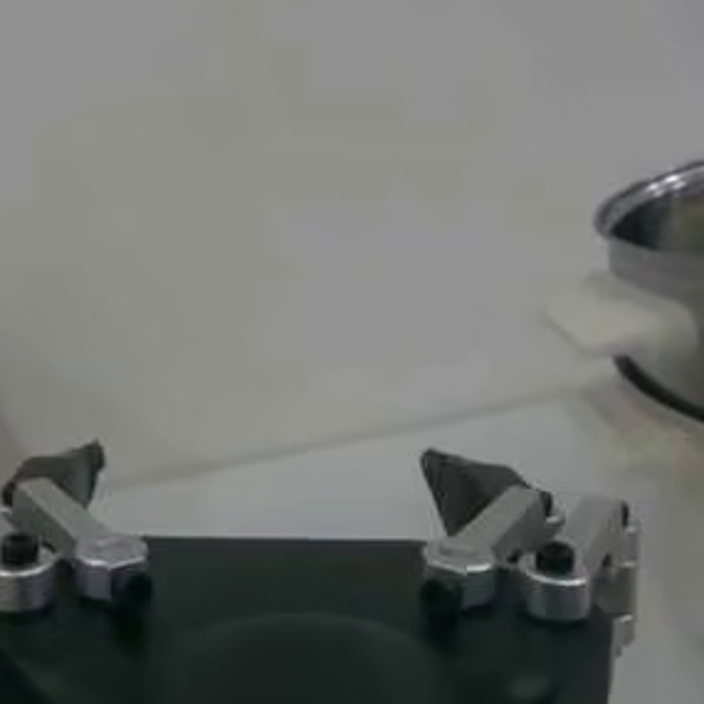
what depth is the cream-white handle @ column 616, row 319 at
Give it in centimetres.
35.4
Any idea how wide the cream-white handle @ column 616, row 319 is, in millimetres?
60
